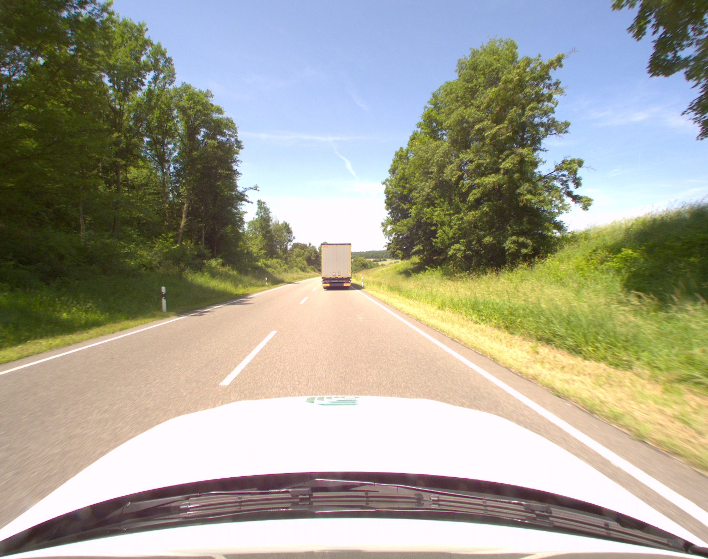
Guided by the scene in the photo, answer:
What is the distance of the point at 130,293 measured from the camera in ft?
54.7

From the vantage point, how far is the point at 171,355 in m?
5.97

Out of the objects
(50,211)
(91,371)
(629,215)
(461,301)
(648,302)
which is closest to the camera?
(91,371)

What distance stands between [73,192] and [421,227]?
2812 cm

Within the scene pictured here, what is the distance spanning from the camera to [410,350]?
6.62 meters

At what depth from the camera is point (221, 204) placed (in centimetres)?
4275

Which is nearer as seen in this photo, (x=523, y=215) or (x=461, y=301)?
(x=461, y=301)

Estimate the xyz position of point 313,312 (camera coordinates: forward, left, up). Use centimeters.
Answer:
(1285, 165, -125)

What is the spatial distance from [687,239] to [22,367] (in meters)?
17.8

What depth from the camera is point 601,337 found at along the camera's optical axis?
612 centimetres

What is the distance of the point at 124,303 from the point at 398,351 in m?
14.7

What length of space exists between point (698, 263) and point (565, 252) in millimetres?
8330

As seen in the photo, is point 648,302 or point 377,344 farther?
point 648,302

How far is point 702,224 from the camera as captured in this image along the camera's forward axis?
11.3m

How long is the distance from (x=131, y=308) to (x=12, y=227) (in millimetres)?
14913

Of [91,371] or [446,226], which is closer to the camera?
[91,371]

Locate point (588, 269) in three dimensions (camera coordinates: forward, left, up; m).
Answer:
(13.94, -9.22, 0.42)

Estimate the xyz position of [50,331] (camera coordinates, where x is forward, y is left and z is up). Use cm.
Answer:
(867, 857, -146)

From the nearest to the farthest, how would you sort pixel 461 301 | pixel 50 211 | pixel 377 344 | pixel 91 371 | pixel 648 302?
1. pixel 91 371
2. pixel 377 344
3. pixel 648 302
4. pixel 461 301
5. pixel 50 211

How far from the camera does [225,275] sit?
114 ft

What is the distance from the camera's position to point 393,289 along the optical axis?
24.3m

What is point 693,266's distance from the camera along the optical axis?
26.3 ft

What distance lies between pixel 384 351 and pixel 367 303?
10029 mm
